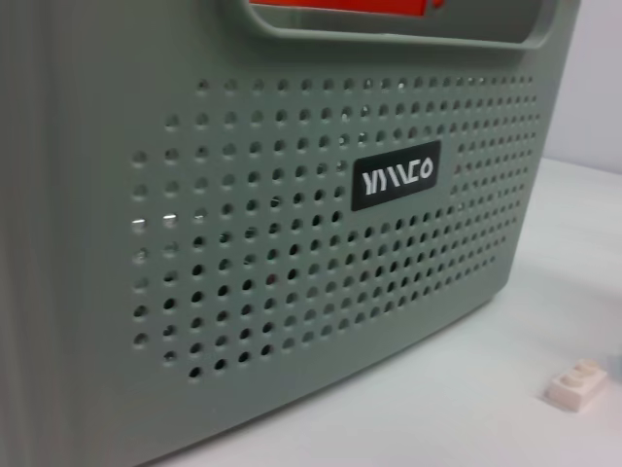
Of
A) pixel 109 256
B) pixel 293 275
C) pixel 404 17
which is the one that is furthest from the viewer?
pixel 404 17

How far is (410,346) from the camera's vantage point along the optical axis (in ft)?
1.061

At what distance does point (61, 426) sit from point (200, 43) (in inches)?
4.99

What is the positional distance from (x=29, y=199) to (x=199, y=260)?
58 mm

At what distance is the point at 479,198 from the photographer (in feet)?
1.031

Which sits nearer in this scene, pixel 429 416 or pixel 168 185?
pixel 168 185

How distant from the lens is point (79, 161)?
6.43 inches

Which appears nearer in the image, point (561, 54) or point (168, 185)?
point (168, 185)

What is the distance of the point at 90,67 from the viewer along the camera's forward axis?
0.156 m

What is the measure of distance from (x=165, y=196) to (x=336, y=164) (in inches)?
2.79

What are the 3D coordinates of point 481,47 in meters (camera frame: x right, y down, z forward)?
(0.076, -0.082, 0.256)

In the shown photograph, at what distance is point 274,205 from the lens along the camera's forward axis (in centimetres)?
21.6

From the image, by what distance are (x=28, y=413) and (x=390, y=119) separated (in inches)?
6.53

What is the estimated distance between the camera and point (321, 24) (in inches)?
19.14

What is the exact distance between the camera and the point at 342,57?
0.208 meters

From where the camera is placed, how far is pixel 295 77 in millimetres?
199

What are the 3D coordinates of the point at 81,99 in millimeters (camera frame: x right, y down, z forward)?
(-59, -36, 158)

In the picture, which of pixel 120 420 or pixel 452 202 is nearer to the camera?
pixel 120 420

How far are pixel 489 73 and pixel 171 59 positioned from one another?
0.544 feet

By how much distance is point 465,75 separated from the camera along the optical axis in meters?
0.264

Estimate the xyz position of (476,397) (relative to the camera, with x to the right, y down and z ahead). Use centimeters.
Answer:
(8.3, 7.7, 28.6)

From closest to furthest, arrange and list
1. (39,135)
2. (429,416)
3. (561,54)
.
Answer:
(39,135)
(429,416)
(561,54)

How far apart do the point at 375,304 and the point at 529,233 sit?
1.006ft
